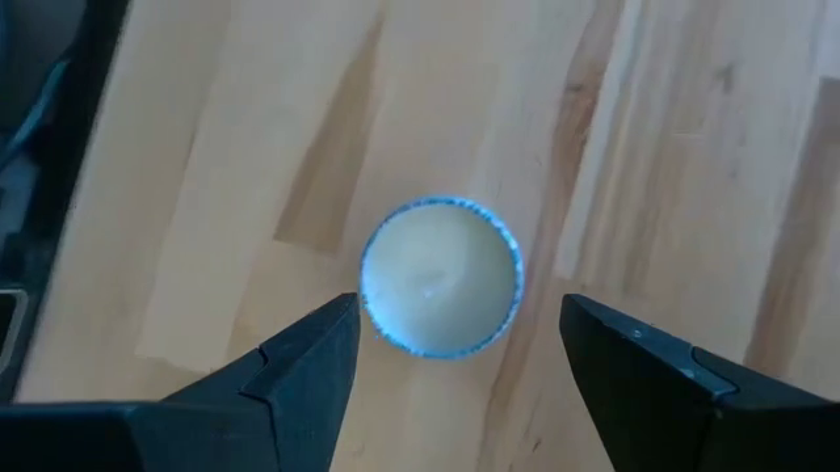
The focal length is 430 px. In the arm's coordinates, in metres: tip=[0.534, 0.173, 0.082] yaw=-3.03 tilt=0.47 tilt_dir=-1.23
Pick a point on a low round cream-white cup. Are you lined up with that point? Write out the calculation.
Low round cream-white cup: pixel (441, 278)
Going straight down, the gripper lands at: (472, 300)
Gap right in the image ≈ -0.011 m
Gap up in the image ≈ 0.007 m
Image right, in the arm's axes = (cos(yaw), sin(yaw)) = (cos(-3.03), sin(-3.03)) = (-0.994, -0.111)
Image up, in the arm's axes = (-sin(yaw), cos(yaw)) = (0.111, -0.994)
Move = gap right · image right + gap up · image up = -0.011 · (-0.994, -0.111) + 0.007 · (0.111, -0.994) = (0.012, -0.006) m
New position = tip + move = (0.534, 0.173) + (0.012, -0.006) = (0.546, 0.167) m
Length of the move = √(0.012² + (-0.006)²) = 0.013 m
Lined up (within 0.02 m)? 0.013 < 0.02, so yes
